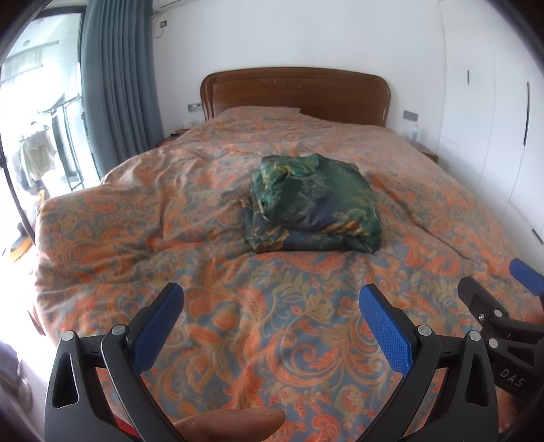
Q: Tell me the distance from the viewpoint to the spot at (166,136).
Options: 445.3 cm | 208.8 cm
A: 208.8 cm
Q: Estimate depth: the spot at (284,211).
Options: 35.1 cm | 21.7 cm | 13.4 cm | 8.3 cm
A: 35.1 cm
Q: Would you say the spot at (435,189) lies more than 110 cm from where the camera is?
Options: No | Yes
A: No
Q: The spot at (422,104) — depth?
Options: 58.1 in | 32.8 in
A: 58.1 in
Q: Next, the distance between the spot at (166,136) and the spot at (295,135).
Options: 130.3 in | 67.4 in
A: 67.4 in
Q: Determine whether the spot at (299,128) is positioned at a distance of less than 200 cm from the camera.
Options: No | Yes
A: Yes
